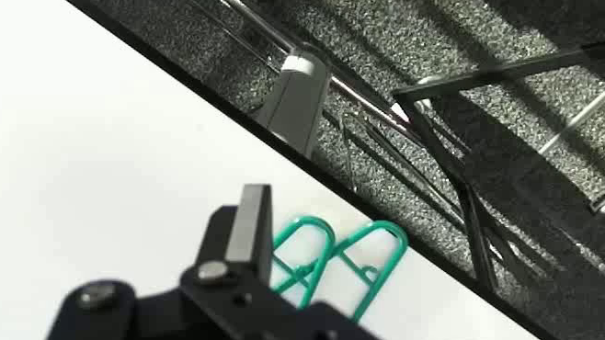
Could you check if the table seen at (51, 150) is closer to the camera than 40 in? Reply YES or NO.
YES
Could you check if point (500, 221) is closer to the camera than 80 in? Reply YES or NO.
YES
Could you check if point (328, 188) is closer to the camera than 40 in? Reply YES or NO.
YES
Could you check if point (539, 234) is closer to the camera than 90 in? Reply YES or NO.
YES
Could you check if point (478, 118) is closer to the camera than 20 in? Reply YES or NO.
NO
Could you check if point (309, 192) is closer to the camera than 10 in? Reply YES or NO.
NO
